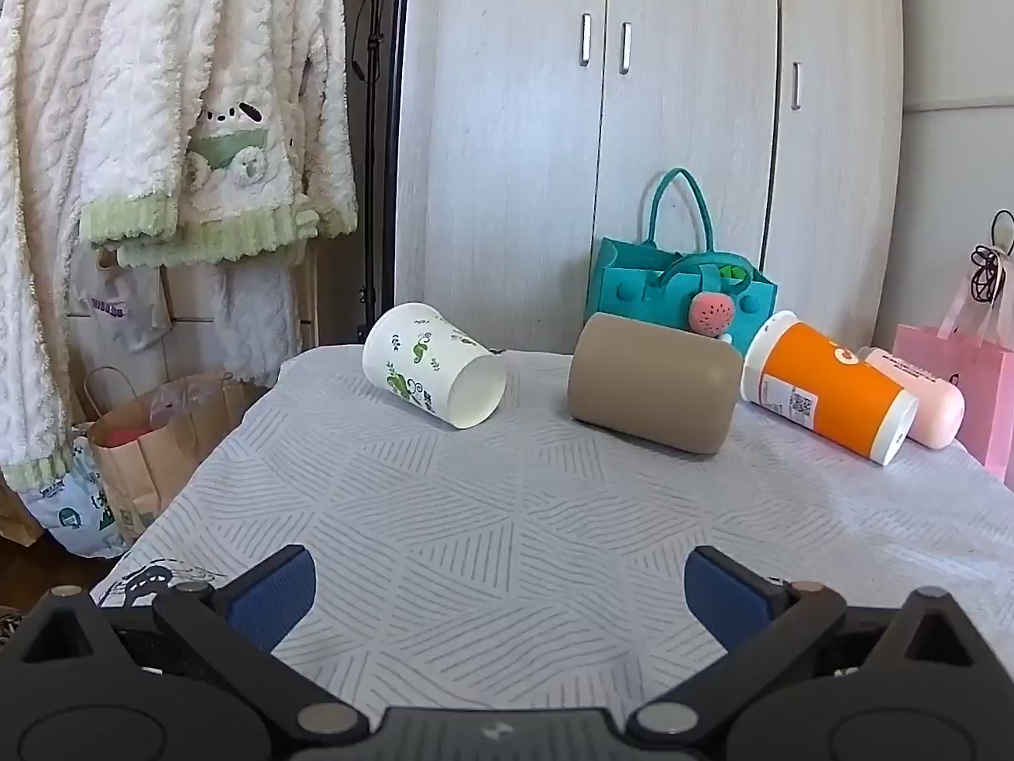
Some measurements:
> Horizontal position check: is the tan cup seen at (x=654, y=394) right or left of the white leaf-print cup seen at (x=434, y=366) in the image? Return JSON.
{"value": "right"}
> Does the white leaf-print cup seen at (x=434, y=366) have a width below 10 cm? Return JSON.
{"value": true}
